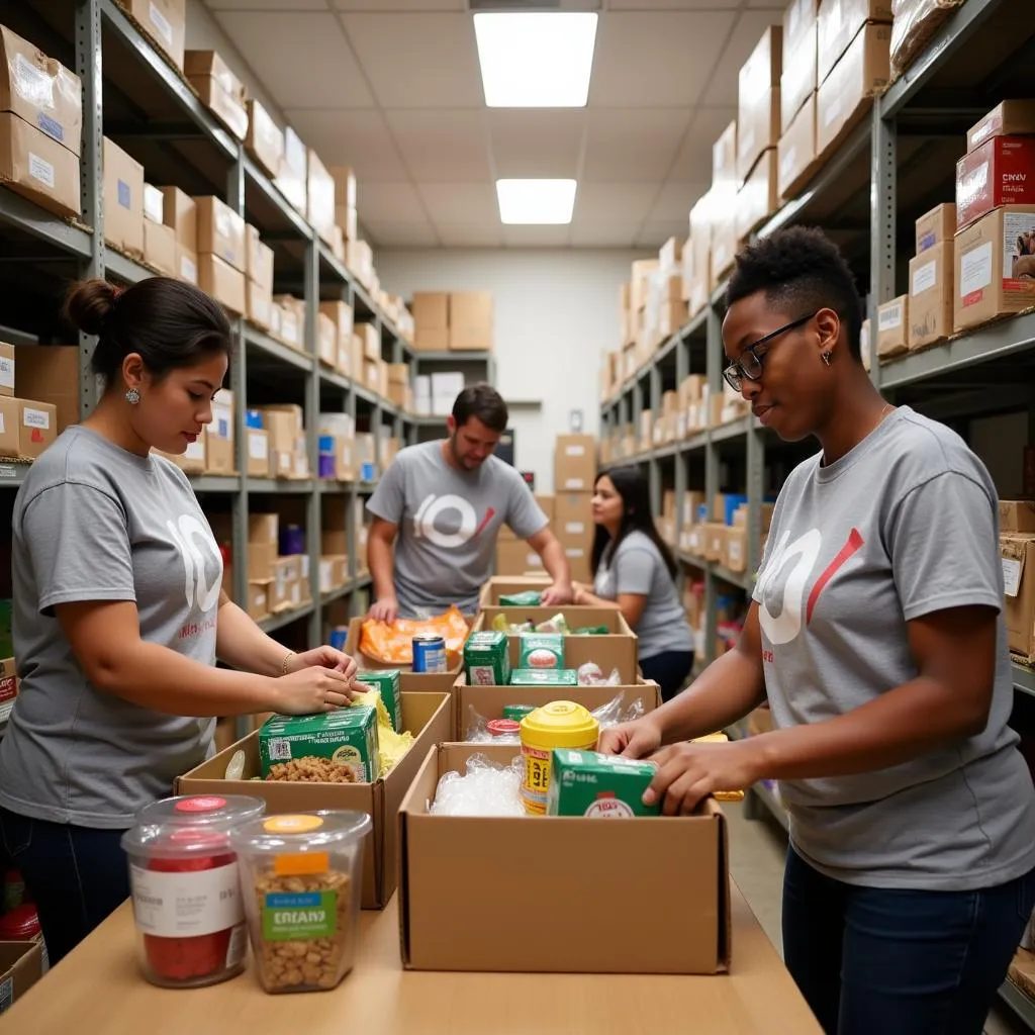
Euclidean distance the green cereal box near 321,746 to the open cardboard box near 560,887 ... 39 cm.
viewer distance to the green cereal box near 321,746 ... 161 cm.
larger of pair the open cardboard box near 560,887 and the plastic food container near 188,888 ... The open cardboard box.
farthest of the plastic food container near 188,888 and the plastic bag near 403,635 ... The plastic bag.
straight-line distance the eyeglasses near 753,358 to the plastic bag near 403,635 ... 139 cm.
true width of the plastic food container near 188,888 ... 12 cm.
